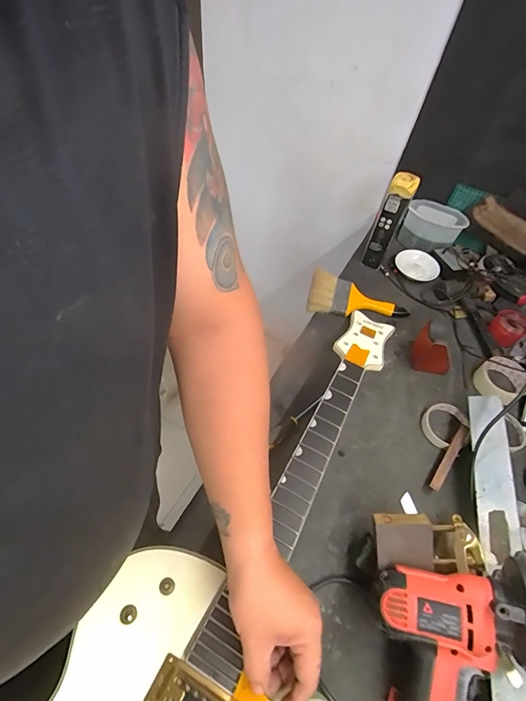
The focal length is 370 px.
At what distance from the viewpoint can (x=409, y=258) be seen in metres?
0.912

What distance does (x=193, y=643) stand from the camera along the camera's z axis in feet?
1.269

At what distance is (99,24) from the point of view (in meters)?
0.163

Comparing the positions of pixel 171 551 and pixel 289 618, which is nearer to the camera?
pixel 289 618

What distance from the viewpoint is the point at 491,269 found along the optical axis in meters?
0.874

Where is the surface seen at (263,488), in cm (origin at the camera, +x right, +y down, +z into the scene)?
(0.1, 14.0, 37.5)

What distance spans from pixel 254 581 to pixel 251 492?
0.080 m

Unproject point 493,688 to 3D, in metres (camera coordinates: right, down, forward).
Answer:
(0.269, 0.394, 0.430)

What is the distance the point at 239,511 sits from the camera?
1.189 feet

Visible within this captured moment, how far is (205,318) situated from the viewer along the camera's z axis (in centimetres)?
33.9

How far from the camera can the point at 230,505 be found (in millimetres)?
365

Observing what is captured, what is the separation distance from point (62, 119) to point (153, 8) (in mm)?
77

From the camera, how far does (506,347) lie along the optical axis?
774 millimetres

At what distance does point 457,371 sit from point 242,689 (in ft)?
2.120

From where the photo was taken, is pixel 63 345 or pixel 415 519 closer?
pixel 63 345

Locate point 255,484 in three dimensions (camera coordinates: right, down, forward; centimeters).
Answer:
(-0.8, 13.4, 36.9)

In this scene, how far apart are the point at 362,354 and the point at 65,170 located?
1.906ft

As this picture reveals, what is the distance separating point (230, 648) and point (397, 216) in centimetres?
77.1

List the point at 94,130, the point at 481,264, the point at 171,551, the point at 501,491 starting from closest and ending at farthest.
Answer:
the point at 94,130 < the point at 171,551 < the point at 501,491 < the point at 481,264

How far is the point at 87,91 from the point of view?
0.166 metres

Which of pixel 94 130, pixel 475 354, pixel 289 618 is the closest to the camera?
pixel 94 130

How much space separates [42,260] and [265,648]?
1.230 ft

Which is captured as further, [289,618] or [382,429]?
[382,429]
